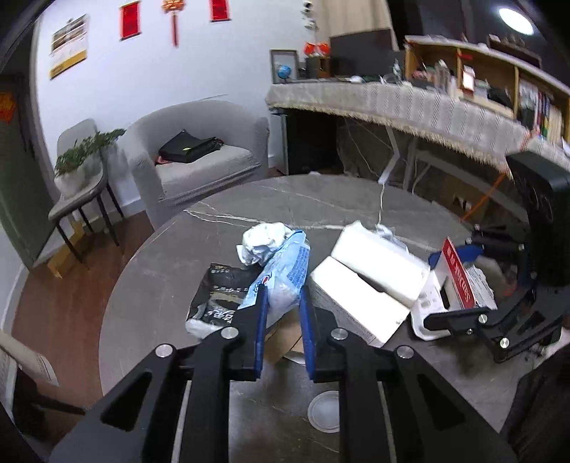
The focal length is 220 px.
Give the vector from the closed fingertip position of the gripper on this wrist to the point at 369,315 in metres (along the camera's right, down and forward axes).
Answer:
(0.058, 0.019, 0.002)

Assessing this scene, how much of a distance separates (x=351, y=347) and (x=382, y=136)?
4.977 ft

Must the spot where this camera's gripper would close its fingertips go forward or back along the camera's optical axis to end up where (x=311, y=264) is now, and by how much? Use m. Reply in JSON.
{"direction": "forward", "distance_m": 0.093}

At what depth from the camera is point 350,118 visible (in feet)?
4.691

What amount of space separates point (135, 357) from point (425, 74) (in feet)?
4.251

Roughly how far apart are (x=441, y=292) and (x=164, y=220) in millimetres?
1035

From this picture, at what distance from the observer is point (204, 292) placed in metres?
0.162

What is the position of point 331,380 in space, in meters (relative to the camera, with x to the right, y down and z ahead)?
(0.017, 0.051, 0.064)

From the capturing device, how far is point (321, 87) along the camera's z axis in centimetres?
98.5

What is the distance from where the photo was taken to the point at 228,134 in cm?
112.6

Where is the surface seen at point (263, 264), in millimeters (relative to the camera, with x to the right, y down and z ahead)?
(-18, 25, 187)

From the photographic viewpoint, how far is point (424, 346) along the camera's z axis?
0.137m

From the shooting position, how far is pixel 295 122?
1.387m

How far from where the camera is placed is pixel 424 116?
1.951 feet

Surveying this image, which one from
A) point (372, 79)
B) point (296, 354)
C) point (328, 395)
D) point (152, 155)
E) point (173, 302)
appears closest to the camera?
point (328, 395)

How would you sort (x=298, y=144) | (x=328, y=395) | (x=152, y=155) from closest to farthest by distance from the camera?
(x=328, y=395) → (x=152, y=155) → (x=298, y=144)

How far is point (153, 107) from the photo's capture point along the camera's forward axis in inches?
42.41

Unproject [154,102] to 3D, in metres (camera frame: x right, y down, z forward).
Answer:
(-0.853, -0.884, 1.059)

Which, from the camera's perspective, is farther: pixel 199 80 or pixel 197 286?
pixel 199 80

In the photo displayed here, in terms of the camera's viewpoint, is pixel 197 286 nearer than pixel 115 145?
Yes

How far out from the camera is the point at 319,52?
1.268m

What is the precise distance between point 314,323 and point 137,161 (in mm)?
908

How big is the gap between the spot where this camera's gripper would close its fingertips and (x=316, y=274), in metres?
0.038

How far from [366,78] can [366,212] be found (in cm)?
107.2

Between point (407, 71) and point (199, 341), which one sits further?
point (407, 71)

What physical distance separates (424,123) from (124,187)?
1792mm

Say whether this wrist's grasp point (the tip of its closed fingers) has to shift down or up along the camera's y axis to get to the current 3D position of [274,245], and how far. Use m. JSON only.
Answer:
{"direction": "up", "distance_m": 0.027}
